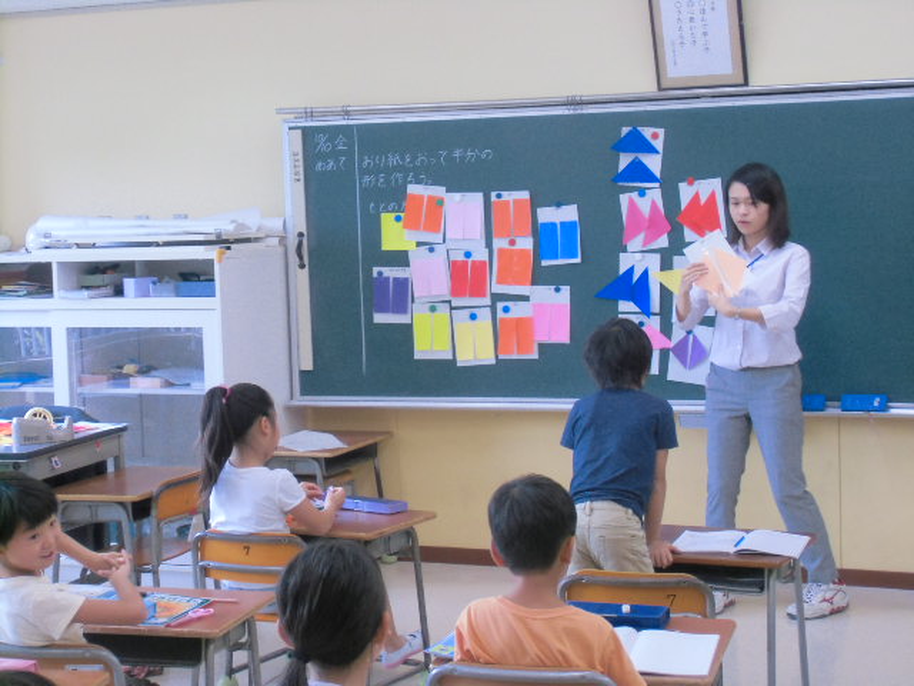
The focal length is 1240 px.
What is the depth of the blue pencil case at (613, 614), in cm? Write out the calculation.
Endpoints: (569, 604), (669, 609)
Real size ≈ 21.0 cm
Apparent size = sqrt((669 - 569)^2 + (609 - 604)^2) = 100 px
Distance from the camera = focal length * real size / apparent size = 1240 * 21.0 / 100 = 260.4 cm
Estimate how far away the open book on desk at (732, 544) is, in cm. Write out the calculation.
Endpoints: (676, 538), (807, 546)
Real size ≈ 35.2 cm
Apparent size = sqrt((807 - 676)^2 + (546 - 538)^2) = 131 px
Distance from the camera = focal length * real size / apparent size = 1240 * 35.2 / 131 = 333.2 cm
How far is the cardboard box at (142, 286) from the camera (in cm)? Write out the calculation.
Endpoints: (122, 283), (157, 282)
Real size ≈ 15.7 cm
Apparent size = sqrt((157 - 122)^2 + (283 - 282)^2) = 35 px
Distance from the camera = focal length * real size / apparent size = 1240 * 15.7 / 35 = 556.2 cm
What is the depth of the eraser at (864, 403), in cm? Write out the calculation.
Endpoints: (840, 403), (888, 403)
Real size ≈ 19.1 cm
Apparent size = 888 - 840 = 48 px
Distance from the camera = focal length * real size / apparent size = 1240 * 19.1 / 48 = 493.4 cm
